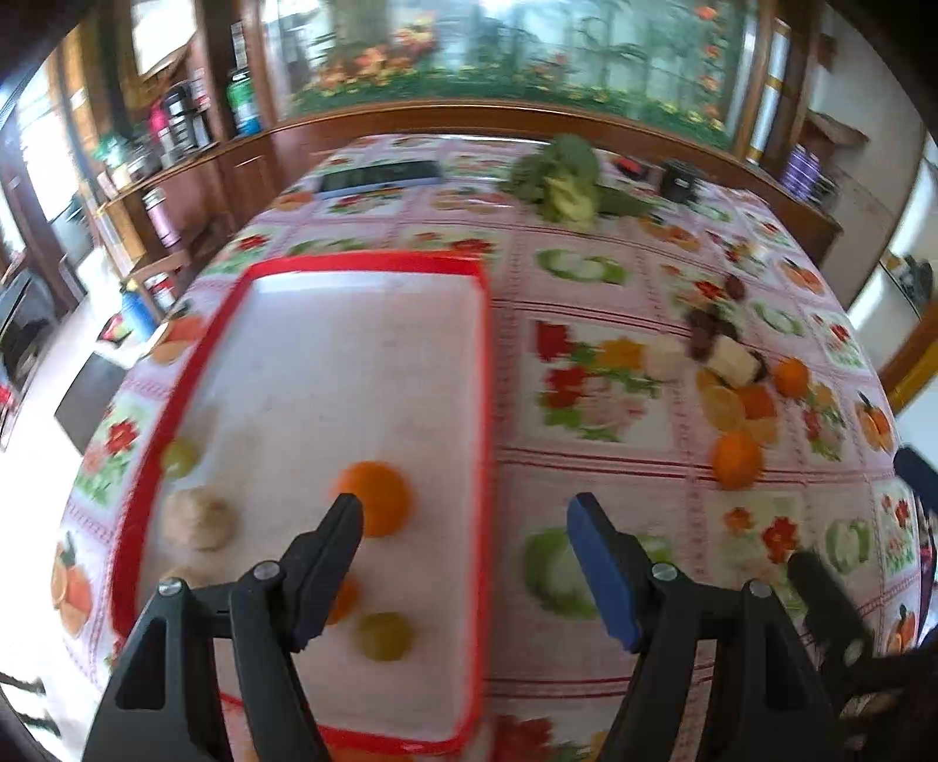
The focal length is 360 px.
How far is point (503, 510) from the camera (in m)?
0.18
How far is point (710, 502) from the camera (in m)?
0.17
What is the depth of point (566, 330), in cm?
24.6
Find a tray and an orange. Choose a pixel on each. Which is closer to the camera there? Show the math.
Tray: pixel (327, 361), depth ~ 22.6 cm
Orange: pixel (382, 490), depth ~ 15.0 cm
Depths: 15.0 < 22.6
Closer: orange
